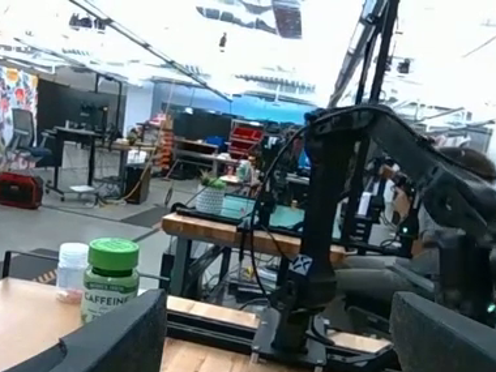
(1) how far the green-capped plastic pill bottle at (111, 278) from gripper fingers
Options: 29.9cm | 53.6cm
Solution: 29.9cm
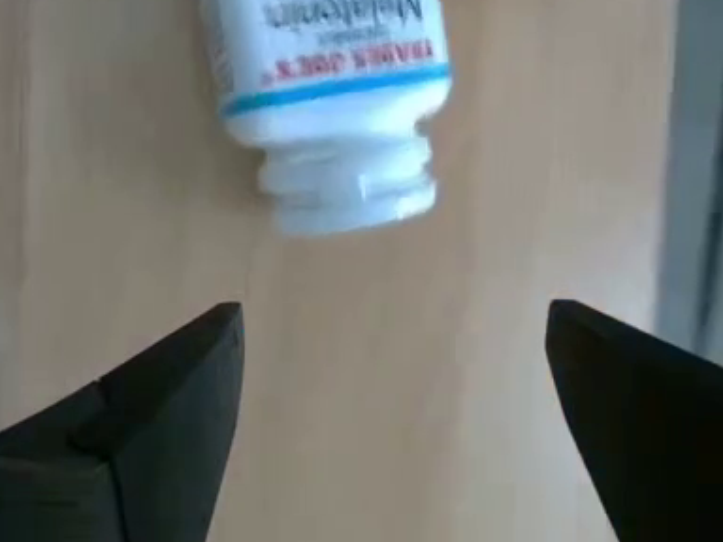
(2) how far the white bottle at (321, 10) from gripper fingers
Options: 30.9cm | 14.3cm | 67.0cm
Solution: 14.3cm
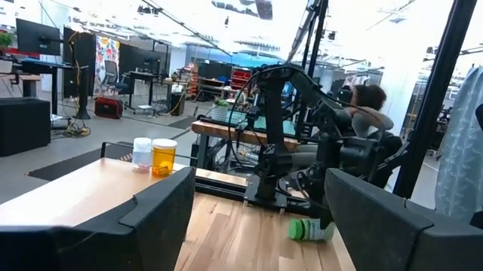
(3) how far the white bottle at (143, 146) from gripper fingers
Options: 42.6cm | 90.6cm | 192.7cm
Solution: 42.6cm
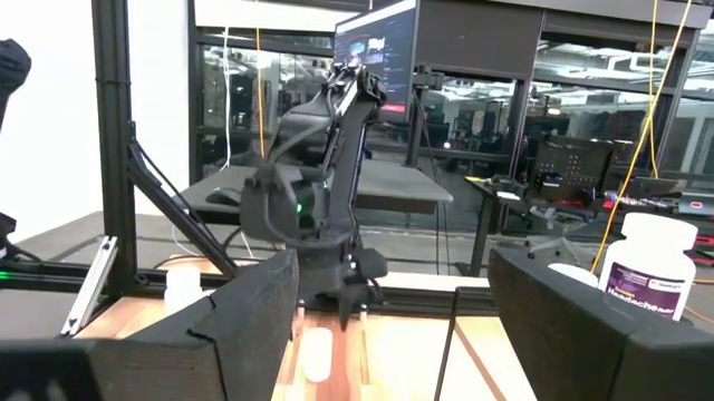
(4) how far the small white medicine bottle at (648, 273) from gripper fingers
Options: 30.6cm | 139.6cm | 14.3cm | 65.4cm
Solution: 30.6cm
